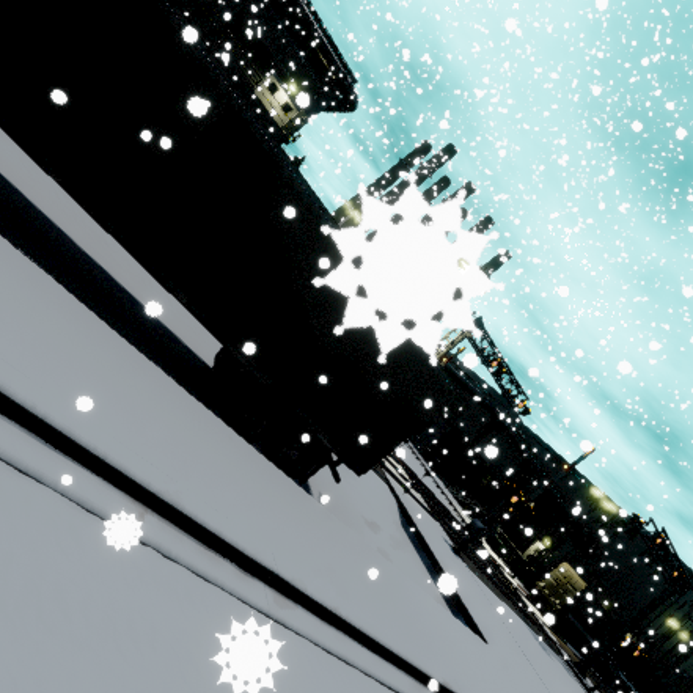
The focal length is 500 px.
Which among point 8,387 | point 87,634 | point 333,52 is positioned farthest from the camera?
point 333,52

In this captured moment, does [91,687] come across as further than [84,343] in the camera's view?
No

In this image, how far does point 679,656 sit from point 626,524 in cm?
2117

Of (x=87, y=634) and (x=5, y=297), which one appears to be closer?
(x=87, y=634)

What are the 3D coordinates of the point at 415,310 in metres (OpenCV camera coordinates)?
(0.08, -0.04, 0.57)

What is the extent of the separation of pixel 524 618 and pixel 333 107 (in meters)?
38.5

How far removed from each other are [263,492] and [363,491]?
358 inches

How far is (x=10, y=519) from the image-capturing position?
3.77m

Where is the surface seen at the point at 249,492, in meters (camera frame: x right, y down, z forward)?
(-1.34, 2.04, 7.11)

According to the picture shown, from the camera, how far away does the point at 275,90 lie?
36.0 metres

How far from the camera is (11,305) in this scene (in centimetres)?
538

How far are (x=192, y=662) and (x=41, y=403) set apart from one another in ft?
8.35

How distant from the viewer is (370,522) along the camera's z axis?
14.2m

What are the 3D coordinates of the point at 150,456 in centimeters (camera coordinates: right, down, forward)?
(-209, 118, 551)

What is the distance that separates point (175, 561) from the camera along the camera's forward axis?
5.03m

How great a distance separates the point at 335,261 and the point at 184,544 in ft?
17.2

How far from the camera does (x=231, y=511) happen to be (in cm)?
622

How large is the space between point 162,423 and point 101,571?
2.38m

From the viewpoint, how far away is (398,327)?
570mm

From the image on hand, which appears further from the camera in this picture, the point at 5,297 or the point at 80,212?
the point at 80,212

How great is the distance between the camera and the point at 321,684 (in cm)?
568

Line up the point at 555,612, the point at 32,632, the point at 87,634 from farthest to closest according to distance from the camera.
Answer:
the point at 555,612, the point at 87,634, the point at 32,632

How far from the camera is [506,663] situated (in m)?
13.7
